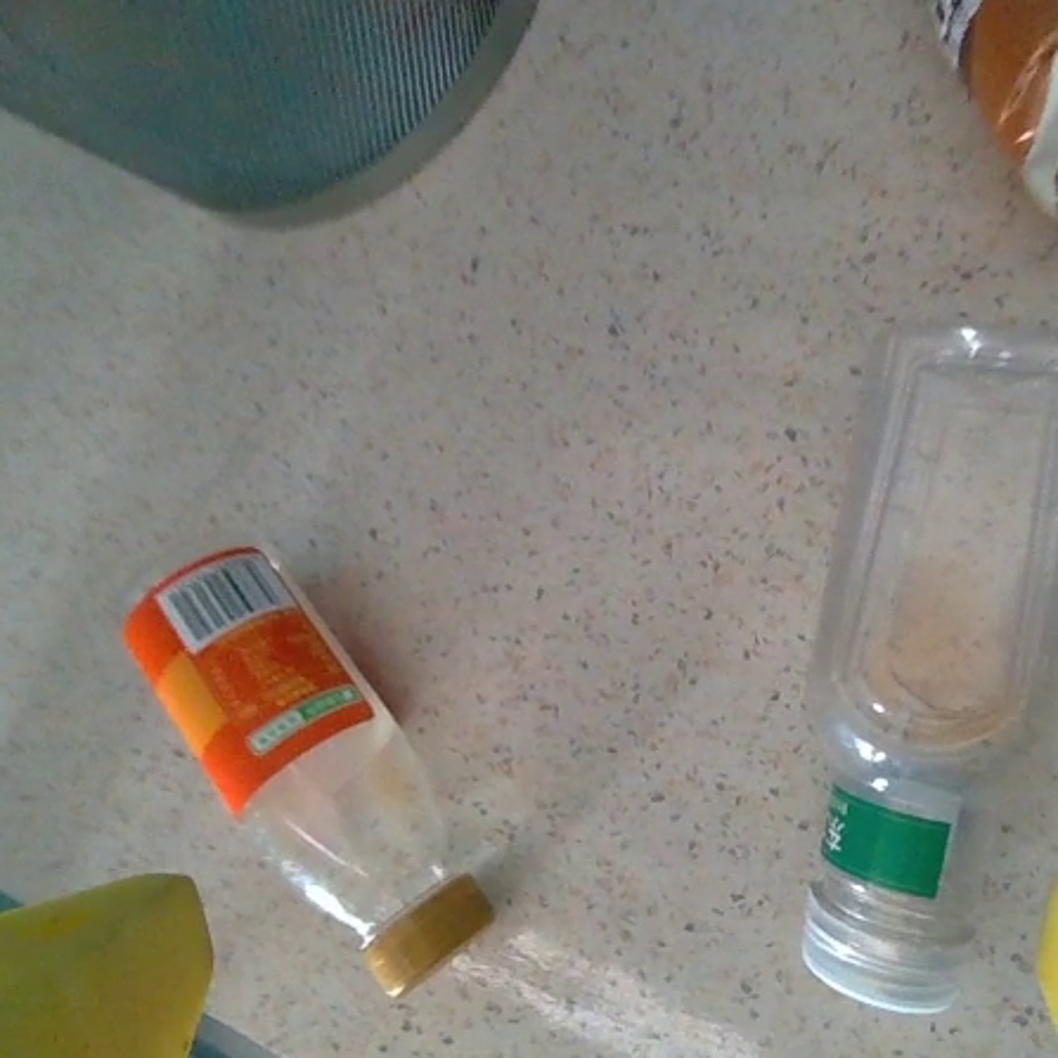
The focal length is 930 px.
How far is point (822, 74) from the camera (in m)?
0.293
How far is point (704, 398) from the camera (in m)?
0.296
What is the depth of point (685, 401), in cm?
29.9
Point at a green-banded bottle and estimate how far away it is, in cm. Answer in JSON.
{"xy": [921, 711], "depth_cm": 21.1}
